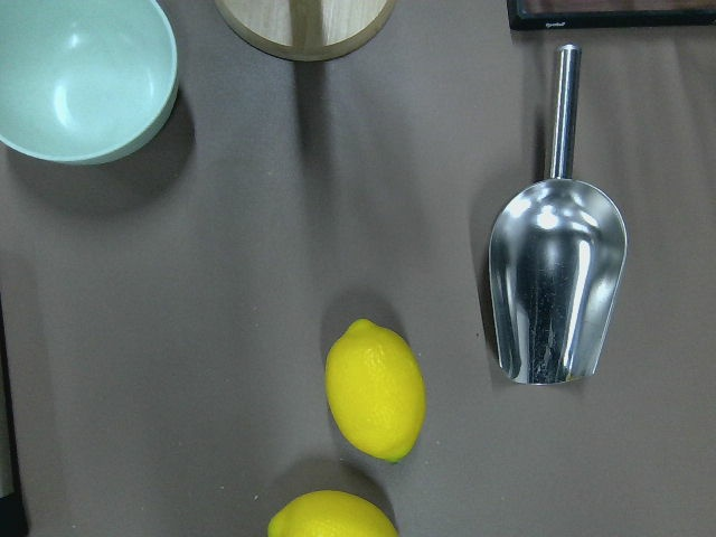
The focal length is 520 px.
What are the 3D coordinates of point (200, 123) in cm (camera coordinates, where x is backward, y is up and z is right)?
(-39.1, 10.8, -12.0)

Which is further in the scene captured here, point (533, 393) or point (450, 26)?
point (450, 26)

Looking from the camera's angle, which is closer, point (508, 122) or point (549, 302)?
point (549, 302)

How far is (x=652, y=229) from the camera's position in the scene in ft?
1.329

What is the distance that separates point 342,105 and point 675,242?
11.06 inches

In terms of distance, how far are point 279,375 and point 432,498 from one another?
141mm

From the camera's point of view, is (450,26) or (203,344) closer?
(203,344)

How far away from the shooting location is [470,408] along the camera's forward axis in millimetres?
379

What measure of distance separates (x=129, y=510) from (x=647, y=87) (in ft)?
1.660

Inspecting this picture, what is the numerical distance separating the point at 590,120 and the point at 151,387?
0.391 m

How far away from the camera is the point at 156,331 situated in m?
0.371

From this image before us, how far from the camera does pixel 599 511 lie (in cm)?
37.7

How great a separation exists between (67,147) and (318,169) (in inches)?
6.94

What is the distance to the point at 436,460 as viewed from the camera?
374 millimetres

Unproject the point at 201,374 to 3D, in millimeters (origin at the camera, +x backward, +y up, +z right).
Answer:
(-369, -77, -112)

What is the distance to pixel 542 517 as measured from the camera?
37.4 centimetres

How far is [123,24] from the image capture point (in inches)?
14.49

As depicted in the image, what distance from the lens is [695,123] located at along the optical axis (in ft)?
1.372

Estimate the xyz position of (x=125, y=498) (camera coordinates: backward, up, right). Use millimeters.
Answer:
(-356, -160, -161)

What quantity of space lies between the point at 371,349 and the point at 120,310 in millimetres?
186

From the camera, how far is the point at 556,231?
1.200 ft
